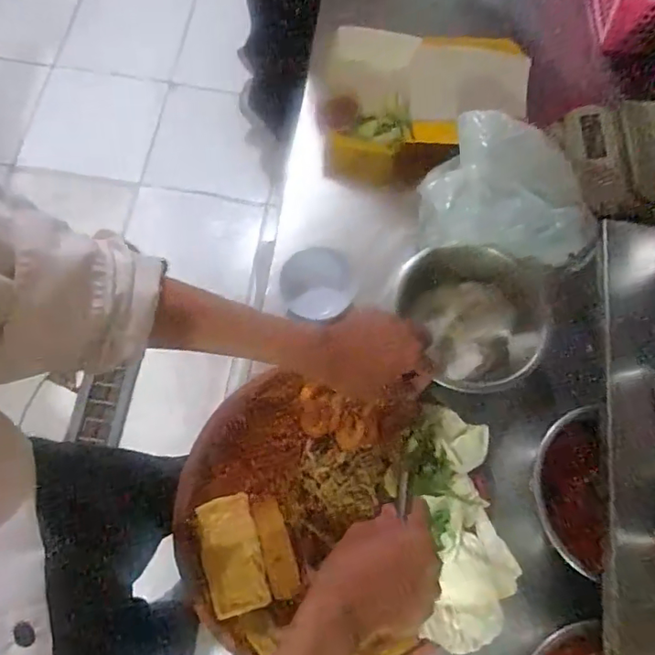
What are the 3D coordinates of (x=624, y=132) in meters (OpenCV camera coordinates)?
(0.412, -0.271, 0.764)

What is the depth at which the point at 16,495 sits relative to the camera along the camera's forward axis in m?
0.33

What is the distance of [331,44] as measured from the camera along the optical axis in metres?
0.81

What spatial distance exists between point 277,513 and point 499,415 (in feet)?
0.93

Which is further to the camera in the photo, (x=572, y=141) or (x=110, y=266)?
(x=572, y=141)

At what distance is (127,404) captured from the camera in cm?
153.0

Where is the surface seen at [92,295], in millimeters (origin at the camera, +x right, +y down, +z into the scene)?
(-151, -21, 354)

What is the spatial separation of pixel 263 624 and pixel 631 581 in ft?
1.14

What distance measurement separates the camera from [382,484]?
59.9 cm

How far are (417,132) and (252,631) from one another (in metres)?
0.60

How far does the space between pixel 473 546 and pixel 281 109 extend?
5.363ft

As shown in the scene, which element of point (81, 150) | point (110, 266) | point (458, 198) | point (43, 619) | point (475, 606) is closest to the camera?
point (43, 619)

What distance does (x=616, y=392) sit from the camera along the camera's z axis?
58.8cm

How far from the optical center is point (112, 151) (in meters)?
2.09

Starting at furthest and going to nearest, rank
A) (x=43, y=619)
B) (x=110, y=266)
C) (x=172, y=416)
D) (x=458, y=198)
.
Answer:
1. (x=172, y=416)
2. (x=458, y=198)
3. (x=110, y=266)
4. (x=43, y=619)

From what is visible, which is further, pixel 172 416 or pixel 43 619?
pixel 172 416

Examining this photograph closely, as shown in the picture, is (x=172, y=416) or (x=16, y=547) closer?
(x=16, y=547)

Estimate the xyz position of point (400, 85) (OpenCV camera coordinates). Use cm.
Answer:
(11.3, -37.7, 85.6)

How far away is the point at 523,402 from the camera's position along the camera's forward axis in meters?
0.65

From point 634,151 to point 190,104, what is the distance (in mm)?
1558

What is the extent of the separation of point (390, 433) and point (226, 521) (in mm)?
195

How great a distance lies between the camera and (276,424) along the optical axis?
612mm

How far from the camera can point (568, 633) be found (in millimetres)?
514
